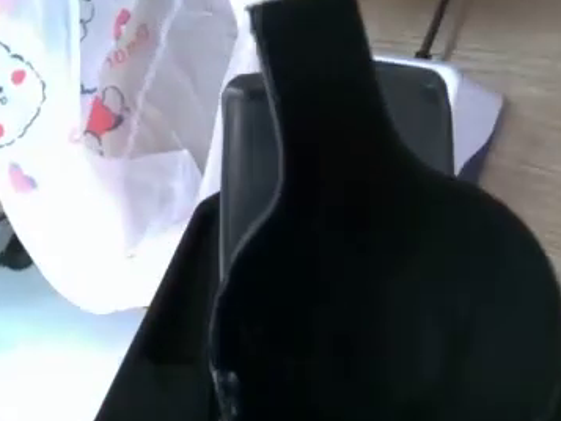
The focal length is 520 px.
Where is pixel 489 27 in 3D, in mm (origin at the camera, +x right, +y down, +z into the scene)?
(111, -97, 280)

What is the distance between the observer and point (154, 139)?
1.440 ft

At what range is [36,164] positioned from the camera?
40.2 centimetres

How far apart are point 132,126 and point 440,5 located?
277 millimetres

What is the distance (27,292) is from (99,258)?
6.255 feet

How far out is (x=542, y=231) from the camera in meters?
0.260

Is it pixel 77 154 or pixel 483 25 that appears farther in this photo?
pixel 77 154

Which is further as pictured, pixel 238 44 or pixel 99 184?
pixel 99 184

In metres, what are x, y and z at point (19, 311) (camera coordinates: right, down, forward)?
(-1.089, 0.423, 2.087)

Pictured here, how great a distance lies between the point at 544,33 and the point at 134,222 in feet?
1.045

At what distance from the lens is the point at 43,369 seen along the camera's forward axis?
1.957m

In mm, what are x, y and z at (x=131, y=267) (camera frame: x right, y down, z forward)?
(-115, 44, 390)

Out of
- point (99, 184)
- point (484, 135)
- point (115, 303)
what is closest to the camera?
point (484, 135)

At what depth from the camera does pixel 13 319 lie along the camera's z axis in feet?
6.956

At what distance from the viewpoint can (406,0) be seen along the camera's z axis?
308mm

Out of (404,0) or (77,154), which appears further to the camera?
(77,154)

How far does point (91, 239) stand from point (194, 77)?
15.4cm

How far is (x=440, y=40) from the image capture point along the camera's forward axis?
0.296 meters

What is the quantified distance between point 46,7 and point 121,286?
0.202m

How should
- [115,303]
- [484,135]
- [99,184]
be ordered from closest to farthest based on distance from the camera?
[484,135] < [115,303] < [99,184]

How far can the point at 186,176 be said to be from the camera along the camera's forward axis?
0.409 metres

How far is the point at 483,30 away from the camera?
0.925ft

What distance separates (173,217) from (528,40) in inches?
10.68
